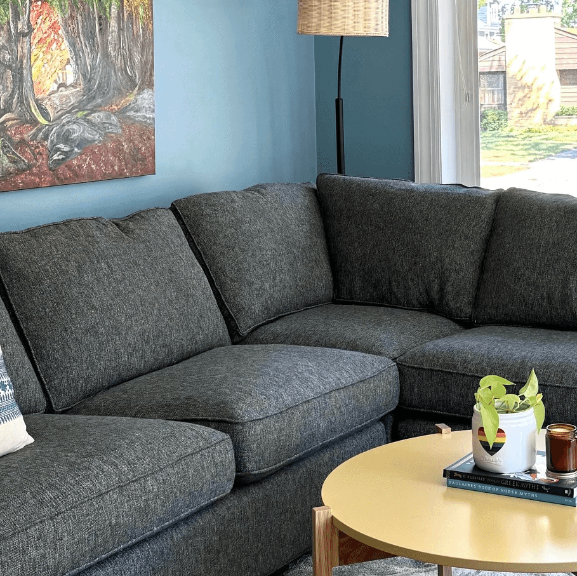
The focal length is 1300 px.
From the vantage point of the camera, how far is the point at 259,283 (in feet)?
14.2

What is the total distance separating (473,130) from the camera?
535 centimetres

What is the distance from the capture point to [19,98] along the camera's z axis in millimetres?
4025

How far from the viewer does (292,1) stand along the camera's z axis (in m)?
5.39

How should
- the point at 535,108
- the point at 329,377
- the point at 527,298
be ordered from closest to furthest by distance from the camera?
the point at 329,377
the point at 527,298
the point at 535,108

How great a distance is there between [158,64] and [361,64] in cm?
110

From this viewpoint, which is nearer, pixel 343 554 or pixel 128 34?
pixel 343 554

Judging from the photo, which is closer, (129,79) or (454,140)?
(129,79)

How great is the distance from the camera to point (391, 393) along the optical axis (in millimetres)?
3872

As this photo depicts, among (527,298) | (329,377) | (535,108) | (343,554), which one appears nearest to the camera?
(343,554)

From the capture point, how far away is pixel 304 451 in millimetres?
3448

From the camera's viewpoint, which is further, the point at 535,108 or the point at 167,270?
the point at 535,108

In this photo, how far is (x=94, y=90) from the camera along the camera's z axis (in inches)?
170

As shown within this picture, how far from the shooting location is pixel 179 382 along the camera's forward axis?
3.54 meters

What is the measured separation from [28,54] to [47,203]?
473 mm

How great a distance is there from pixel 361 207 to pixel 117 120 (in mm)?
924

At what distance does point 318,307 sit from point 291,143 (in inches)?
41.6

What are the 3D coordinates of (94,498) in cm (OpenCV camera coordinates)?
(-40, 44, 272)

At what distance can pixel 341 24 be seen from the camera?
4630mm

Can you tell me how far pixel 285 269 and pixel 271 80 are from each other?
1.11 metres

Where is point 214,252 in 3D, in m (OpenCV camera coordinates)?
(-0.24, -0.12, 4.28)

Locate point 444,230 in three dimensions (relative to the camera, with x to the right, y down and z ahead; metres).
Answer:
(0.55, -0.20, 4.54)

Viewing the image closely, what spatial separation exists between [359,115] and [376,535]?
10.3 ft
